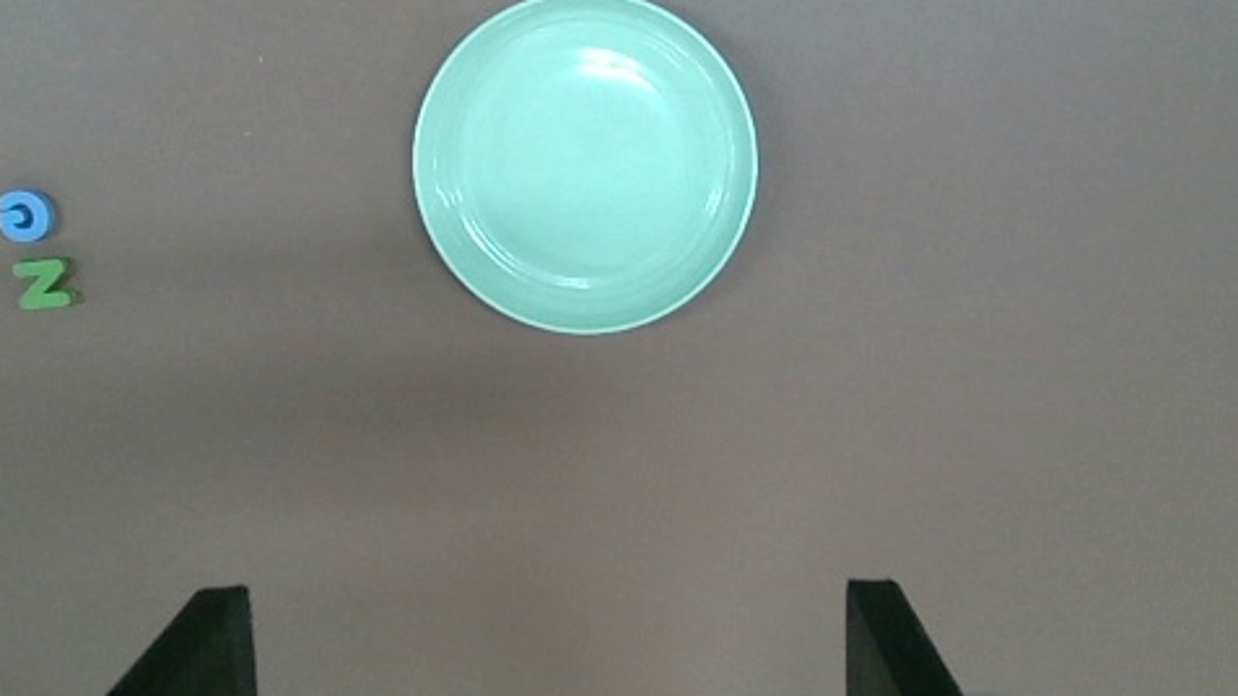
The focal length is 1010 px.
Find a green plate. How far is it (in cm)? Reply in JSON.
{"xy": [587, 159], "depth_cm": 59.8}
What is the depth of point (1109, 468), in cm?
63.0
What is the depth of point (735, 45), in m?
0.590
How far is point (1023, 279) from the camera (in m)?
0.611
